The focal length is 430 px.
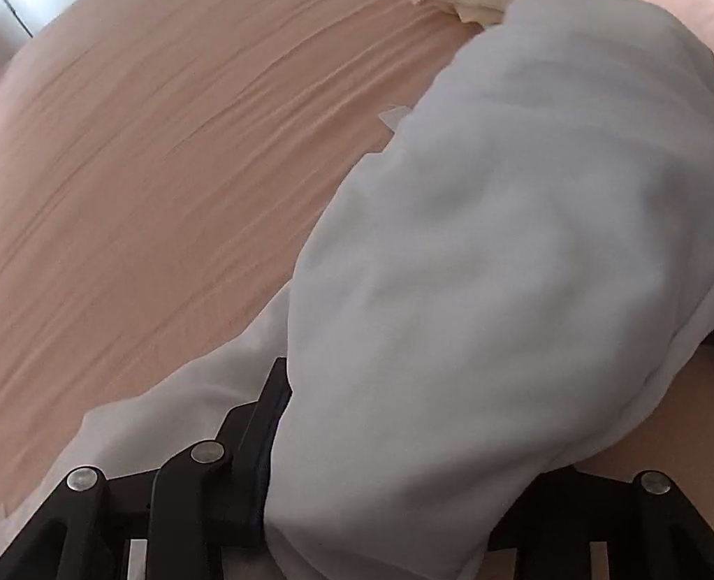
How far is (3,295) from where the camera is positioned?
9.14 inches

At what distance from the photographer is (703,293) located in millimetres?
73

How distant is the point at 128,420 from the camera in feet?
0.447

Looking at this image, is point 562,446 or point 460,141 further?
point 460,141

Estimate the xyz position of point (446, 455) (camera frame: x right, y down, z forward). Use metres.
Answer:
(0.015, 0.029, 0.069)

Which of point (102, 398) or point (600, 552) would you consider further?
point (102, 398)

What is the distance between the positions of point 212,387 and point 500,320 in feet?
0.341

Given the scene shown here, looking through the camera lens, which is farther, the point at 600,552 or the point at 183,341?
the point at 183,341

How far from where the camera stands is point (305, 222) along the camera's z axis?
17.1cm

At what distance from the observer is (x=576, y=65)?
0.090m

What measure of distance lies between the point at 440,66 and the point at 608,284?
0.164 m

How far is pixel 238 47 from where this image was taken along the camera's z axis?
0.878ft

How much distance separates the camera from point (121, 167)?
24.2 cm

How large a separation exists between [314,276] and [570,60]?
8.8 centimetres

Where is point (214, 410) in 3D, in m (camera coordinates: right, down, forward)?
(-0.049, 0.042, 0.138)

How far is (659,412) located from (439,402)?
0.275ft

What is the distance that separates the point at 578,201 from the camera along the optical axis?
7.9cm
